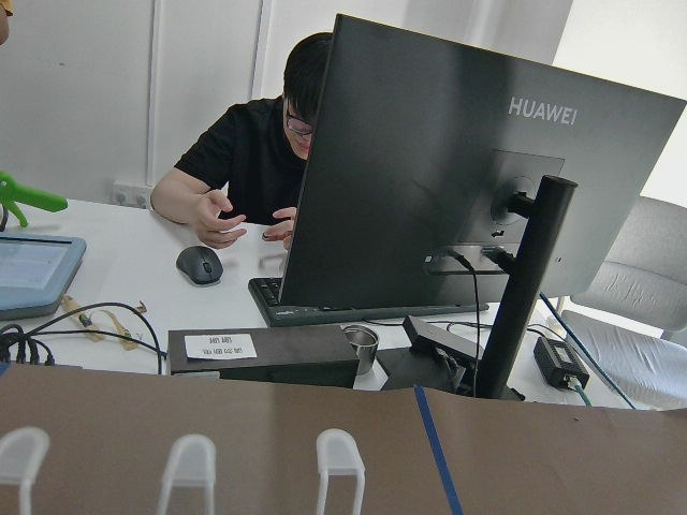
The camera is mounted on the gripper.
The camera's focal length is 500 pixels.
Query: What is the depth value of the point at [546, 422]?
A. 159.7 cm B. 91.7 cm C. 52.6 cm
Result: C
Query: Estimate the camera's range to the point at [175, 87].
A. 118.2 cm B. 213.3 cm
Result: B
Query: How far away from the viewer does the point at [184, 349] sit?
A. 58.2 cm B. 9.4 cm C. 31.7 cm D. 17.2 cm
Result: A
